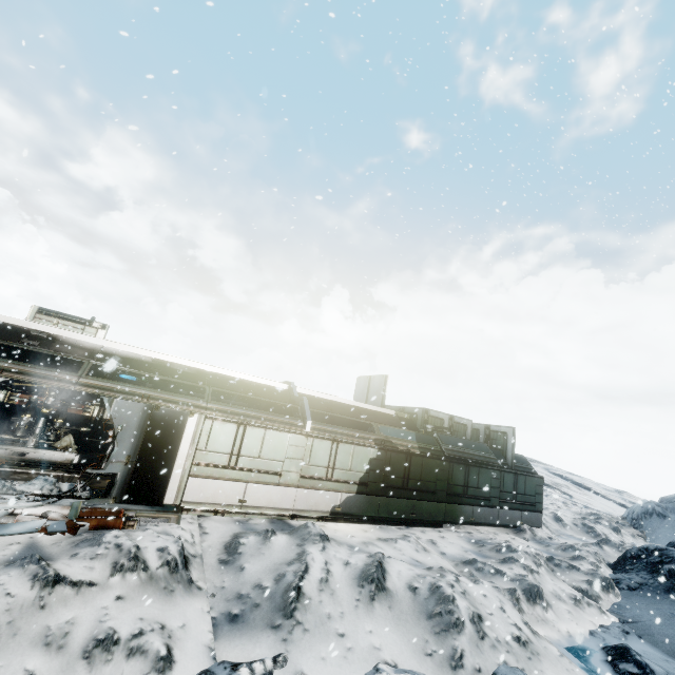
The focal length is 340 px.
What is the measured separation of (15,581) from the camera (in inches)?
216

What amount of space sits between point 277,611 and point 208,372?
28.8 ft

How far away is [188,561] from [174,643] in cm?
220

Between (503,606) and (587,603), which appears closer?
(503,606)

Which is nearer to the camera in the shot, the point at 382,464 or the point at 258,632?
the point at 258,632

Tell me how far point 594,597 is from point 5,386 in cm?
2451

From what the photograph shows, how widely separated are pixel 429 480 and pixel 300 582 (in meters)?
8.66

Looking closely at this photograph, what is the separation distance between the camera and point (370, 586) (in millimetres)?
8094

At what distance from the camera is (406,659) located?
21.9ft

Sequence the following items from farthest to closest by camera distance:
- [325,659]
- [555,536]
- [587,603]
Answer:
[555,536] > [587,603] > [325,659]

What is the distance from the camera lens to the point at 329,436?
510 inches

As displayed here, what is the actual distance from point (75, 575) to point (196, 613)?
230cm

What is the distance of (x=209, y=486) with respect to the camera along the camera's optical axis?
34.3 feet

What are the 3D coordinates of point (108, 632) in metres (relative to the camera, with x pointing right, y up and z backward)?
(-3.59, -4.62, -5.29)

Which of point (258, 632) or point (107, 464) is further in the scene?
point (107, 464)

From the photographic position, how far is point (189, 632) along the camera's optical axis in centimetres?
604

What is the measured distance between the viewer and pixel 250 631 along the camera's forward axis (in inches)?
253

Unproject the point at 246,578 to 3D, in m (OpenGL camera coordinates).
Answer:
(-2.07, -5.48, -7.67)

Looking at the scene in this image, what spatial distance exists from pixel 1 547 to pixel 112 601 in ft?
9.18

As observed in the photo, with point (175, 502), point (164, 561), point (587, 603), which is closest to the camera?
point (164, 561)

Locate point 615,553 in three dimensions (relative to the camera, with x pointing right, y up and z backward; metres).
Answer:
(13.64, -10.58, -16.56)

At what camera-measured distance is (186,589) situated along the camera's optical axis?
6922mm

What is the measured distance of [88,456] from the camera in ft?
46.9
